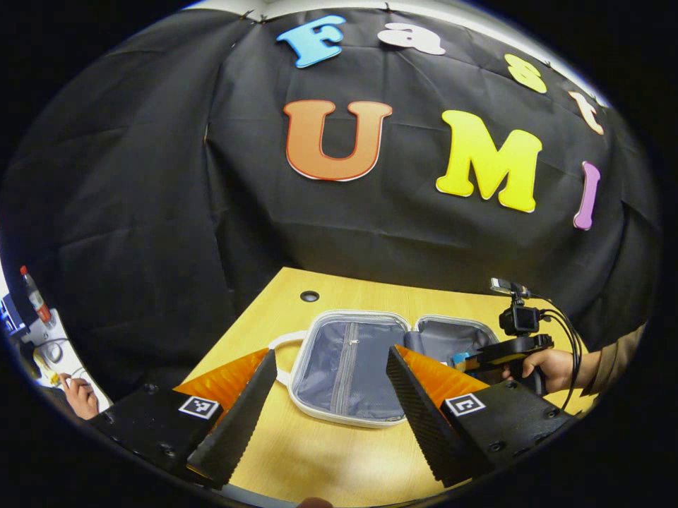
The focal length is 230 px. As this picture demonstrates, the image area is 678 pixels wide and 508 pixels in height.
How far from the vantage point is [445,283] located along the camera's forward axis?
641 mm

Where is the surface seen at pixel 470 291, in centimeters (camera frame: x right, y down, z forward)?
(42.9, 13.9, 63.3)

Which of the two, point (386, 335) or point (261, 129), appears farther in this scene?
point (261, 129)

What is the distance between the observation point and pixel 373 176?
1.858 ft

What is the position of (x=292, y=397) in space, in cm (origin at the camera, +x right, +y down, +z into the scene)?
(-6.3, 22.6, 24.6)

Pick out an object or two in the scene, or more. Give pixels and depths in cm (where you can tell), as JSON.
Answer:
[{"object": "table", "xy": [308, 451]}, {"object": "grey suitcase", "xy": [343, 374], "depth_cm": 30.6}]

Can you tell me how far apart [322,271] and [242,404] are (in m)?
0.641

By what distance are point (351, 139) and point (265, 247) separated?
18.40 inches

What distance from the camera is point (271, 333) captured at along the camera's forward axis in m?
0.418

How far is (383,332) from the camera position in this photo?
405 mm

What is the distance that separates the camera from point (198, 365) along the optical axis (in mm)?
294

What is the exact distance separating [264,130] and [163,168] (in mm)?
323

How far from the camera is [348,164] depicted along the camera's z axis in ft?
1.850

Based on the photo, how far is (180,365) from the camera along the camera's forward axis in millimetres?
603

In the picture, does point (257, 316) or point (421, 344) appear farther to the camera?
point (257, 316)

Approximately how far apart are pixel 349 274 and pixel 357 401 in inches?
18.39

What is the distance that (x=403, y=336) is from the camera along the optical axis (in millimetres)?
398
